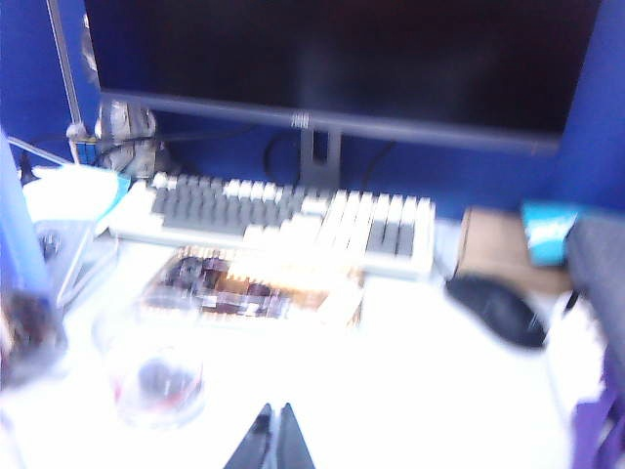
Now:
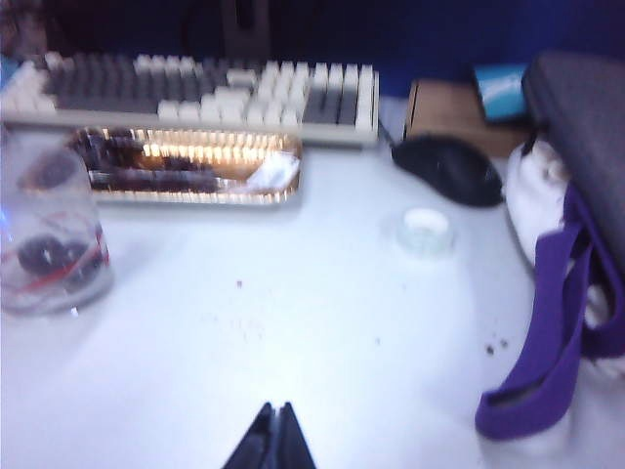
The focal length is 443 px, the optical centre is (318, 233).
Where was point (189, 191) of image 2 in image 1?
[269, 317]
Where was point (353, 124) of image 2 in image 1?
[409, 255]
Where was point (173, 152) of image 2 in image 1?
[257, 277]
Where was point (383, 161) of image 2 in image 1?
[436, 289]
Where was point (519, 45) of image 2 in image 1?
[566, 185]
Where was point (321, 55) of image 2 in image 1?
[383, 183]
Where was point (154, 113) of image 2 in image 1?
[241, 237]
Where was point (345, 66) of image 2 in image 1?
[404, 199]
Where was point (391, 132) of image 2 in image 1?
[444, 258]
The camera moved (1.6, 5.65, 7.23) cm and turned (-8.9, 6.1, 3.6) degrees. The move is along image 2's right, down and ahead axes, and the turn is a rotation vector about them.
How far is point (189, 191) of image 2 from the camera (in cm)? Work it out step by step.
Same point in image 1: (269, 317)
Lens distortion: small
Without the rotation = (269, 317) rotated by (8.9, -6.1, -3.6) degrees = (225, 252)
Shift in y = 252 − 191 = 61 px
Pixels from centre = 252 − 233 = 19 px
Depth = (focal length × move down − pixels from centre × move ahead) ÷ shift = (443 × 5.65 − 19 × 7.23) ÷ 61 = (2502.95 − 137.37) ÷ 61 = 2365.58 ÷ 61 = 38.8 cm
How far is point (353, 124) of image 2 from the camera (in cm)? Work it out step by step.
Same point in image 1: (409, 255)
Lens distortion: small
Without the rotation = (409, 255) rotated by (8.9, -6.1, -3.6) degrees = (360, 182)
Shift in y = 182 − 124 = 58 px
Pixels from centre = 182 − 233 = -51 px
Depth = (focal length × move down − pixels from centre × move ahead) ÷ shift = (443 × 5.65 − (-51) × 7.23) ÷ 58 = (2502.95 − (-368.73)) ÷ 58 = 2871.68 ÷ 58 = 49.5 cm
